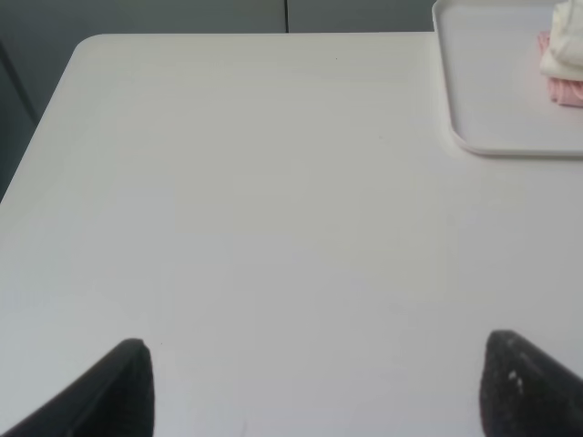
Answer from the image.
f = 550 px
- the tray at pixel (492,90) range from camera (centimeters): 53.9
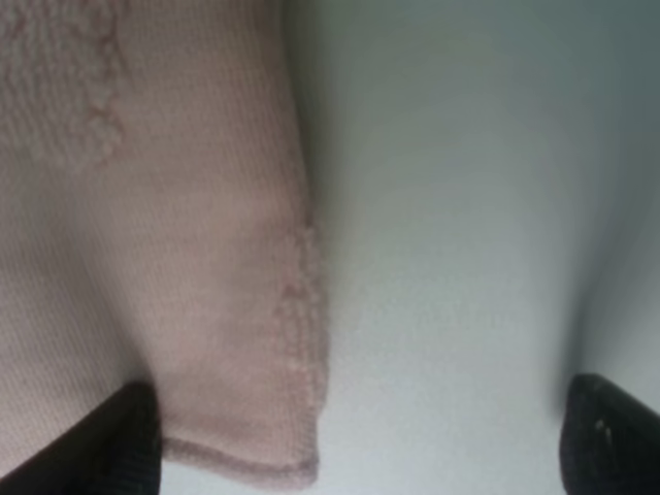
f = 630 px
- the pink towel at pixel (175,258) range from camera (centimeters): 11.0
